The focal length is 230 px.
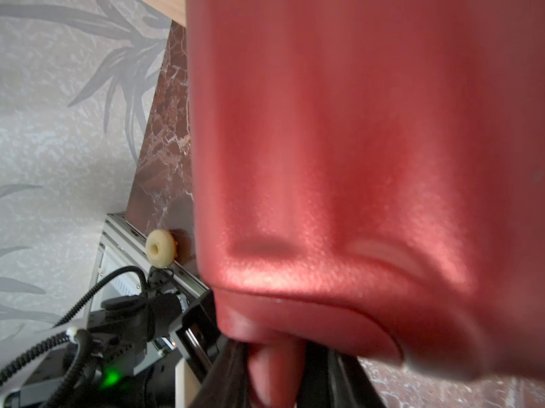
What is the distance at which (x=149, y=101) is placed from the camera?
57.8 centimetres

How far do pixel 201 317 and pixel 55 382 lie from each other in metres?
0.140

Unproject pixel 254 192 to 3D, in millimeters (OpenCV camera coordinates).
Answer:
(-5, -3, 68)

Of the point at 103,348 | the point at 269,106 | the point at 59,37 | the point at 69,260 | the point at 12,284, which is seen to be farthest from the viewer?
the point at 69,260

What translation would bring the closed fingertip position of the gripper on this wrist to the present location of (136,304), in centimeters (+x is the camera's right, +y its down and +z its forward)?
(-20.3, 8.5, 25.1)

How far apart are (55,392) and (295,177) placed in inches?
10.72

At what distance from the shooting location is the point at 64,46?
443 millimetres

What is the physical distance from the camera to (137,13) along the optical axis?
0.505 metres

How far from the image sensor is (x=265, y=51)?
67 millimetres

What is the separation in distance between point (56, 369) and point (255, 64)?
300 mm

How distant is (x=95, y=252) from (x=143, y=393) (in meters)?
0.547

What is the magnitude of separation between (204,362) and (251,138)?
16.5 cm

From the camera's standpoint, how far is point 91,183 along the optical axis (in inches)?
21.84

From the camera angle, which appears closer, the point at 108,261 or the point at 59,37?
the point at 59,37

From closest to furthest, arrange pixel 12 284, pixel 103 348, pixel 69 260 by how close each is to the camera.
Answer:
pixel 103 348, pixel 12 284, pixel 69 260

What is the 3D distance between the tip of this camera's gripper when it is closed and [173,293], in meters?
0.400

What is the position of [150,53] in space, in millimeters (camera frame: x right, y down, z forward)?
(-278, -321, 545)

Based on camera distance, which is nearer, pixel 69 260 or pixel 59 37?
pixel 59 37

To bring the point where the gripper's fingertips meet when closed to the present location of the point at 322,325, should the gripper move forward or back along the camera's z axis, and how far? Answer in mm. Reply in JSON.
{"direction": "back", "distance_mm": 34}

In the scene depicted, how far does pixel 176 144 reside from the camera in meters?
0.471

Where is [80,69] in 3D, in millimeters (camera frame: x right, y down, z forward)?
(-371, -245, 471)

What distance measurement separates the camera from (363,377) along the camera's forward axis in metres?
0.065

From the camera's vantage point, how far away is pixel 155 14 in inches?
20.78

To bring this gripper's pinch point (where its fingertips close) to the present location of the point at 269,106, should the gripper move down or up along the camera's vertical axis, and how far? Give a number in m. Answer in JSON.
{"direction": "up", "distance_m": 0.077}

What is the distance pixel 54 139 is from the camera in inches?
18.92

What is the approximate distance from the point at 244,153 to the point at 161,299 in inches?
16.52

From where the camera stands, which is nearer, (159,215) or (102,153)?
(159,215)
